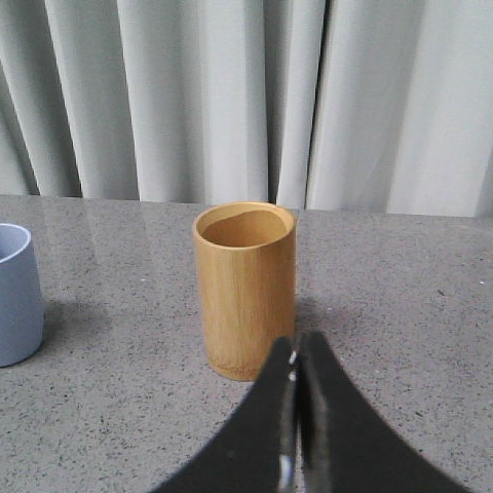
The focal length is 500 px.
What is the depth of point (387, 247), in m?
0.625
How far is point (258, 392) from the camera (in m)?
0.087
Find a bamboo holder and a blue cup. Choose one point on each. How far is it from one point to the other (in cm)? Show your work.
Bamboo holder: pixel (254, 256), depth ≈ 36.1 cm
Blue cup: pixel (5, 288), depth ≈ 39.6 cm
Offset in the image plane ≈ 19.7 cm
Depth offset = 39.6 − 36.1 = 3.5 cm
Distance = √(offset in the image plane² + depth offset²) = √(19.7² + 3.5²) = 20.0 cm
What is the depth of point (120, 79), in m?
0.698
